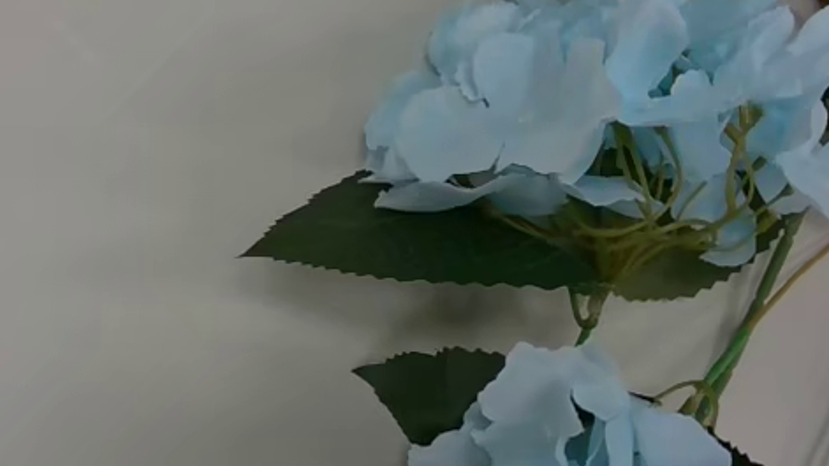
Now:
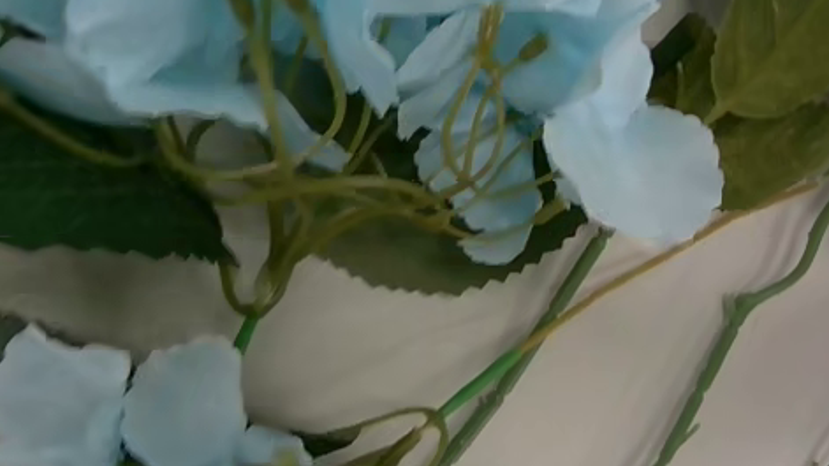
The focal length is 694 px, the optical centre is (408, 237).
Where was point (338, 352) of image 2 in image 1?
[614, 353]
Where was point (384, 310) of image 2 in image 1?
[641, 316]
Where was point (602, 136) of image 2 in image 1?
[811, 165]
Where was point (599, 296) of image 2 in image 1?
[790, 281]
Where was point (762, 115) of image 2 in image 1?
out of view
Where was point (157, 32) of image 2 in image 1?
[588, 160]
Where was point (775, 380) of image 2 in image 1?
out of view
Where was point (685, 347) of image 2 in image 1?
out of view
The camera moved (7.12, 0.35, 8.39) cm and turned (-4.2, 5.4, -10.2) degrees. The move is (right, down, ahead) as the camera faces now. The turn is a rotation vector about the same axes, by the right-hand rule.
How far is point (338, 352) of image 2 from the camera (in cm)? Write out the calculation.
In image 1: (614, 353)
Lens distortion: small
With the camera's turn undone = (614, 353) rotated by (4.2, -5.4, 10.2) degrees = (525, 327)
Shift in x = 525 - 338 = 187 px
Pixels from centre = 525 - 408 = 117 px
Depth = (focal length * move right - pixels from centre * move ahead) / shift = (694 * 7.12 - 117 * 8.39) / 187 = (4941.28 - 981.63) / 187 = 3959.65 / 187 = 21.2 cm
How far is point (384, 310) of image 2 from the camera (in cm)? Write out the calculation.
In image 1: (641, 316)
Lens distortion: small
With the camera's turn undone = (641, 316) rotated by (4.2, -5.4, 10.2) degrees = (557, 297)
Shift in x = 557 - 384 = 173 px
Pixels from centre = 557 - 408 = 149 px
Depth = (focal length * move right - pixels from centre * move ahead) / shift = (694 * 7.12 - 149 * 8.39) / 173 = (4941.28 - 1250.11) / 173 = 3691.17 / 173 = 21.3 cm
